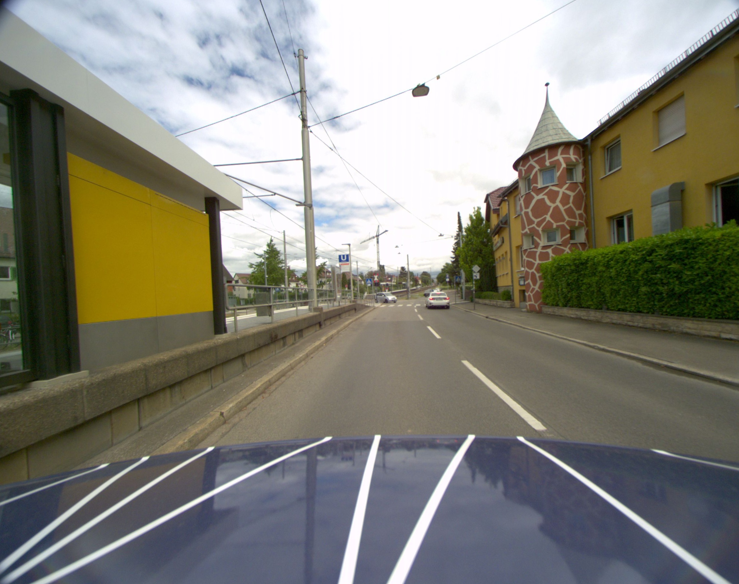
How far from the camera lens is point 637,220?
10.8 meters

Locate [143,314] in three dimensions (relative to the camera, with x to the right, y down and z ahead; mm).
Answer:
(-2634, 262, 3346)

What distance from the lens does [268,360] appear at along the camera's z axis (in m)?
6.18

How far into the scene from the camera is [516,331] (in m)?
10.9

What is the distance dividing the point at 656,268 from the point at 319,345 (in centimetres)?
977

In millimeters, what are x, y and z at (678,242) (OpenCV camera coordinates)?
(7935, -1260, 6858)

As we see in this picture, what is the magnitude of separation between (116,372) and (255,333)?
329 cm

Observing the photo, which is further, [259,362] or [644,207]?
[644,207]

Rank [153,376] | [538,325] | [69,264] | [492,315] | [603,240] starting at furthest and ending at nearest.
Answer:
[492,315] > [603,240] > [538,325] > [153,376] > [69,264]

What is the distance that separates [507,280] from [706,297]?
1411 centimetres

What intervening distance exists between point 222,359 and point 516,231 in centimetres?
1846

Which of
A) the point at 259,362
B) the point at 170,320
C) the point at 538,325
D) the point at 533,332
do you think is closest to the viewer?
the point at 170,320

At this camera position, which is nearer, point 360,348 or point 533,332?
point 360,348

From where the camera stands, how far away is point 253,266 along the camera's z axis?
4749 cm

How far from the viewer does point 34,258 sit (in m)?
2.28

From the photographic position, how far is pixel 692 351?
5.96 metres

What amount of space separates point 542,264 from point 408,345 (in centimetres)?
940

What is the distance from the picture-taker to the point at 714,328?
6.18 m

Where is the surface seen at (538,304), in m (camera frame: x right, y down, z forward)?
(8.66, 0.63, 13.84)

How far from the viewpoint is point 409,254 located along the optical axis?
5958 centimetres

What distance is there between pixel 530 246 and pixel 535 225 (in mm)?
1208

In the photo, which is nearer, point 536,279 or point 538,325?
point 538,325

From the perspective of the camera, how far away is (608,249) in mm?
10500
